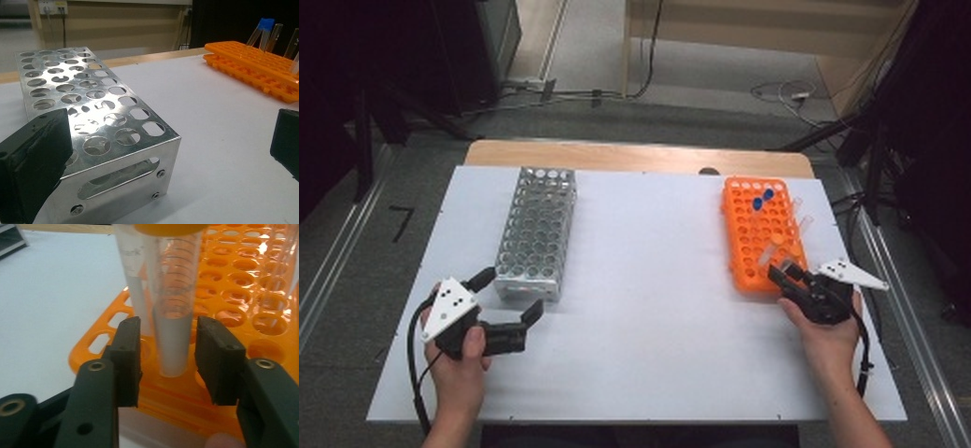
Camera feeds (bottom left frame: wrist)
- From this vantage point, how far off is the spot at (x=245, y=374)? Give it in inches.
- Around 3 inches.
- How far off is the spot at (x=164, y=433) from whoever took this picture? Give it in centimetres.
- That's 13 centimetres.
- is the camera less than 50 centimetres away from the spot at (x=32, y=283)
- Yes
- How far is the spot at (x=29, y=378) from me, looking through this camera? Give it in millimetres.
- About 176 millimetres from the camera.
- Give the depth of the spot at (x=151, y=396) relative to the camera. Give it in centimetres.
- About 11 centimetres from the camera.
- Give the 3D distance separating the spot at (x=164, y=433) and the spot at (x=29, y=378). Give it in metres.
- Around 0.12 metres, point to point.
